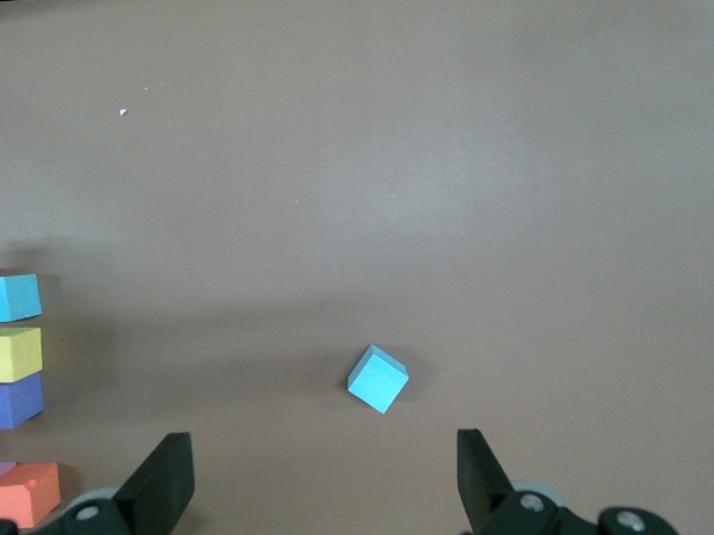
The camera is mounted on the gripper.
Q1. What's the distance to point 427,42 from the camera position?
Options: 28.6 centimeters | 62.6 centimeters
A1. 62.6 centimeters

Q2. Is point 145,213 nearer than 100 centimeters to the camera or not?
Options: Yes | No
A2. Yes

Q3. From where this photo was taken, how far away is point 686,160?
Options: 64.0 centimeters | 37.9 centimeters | 22.4 centimeters | 108.3 centimeters
A3. 64.0 centimeters

